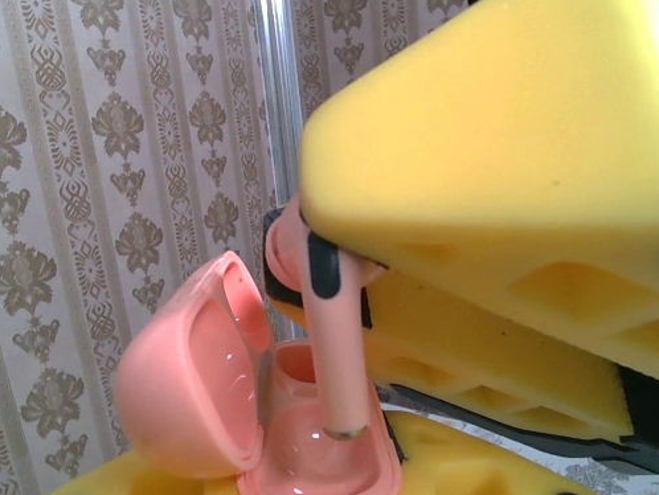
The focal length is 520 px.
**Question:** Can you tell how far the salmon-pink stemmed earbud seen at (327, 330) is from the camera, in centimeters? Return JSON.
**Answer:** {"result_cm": 5.6}

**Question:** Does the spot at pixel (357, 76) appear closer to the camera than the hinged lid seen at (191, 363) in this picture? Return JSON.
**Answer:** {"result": false}

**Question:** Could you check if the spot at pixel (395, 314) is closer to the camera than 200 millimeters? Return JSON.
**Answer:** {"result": true}

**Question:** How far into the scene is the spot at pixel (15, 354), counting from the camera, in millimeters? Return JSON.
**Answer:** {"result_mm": 484}

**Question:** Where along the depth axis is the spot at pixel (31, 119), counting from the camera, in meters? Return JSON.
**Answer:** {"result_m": 0.486}

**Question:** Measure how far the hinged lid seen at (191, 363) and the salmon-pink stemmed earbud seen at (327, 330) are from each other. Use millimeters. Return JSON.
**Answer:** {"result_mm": 15}

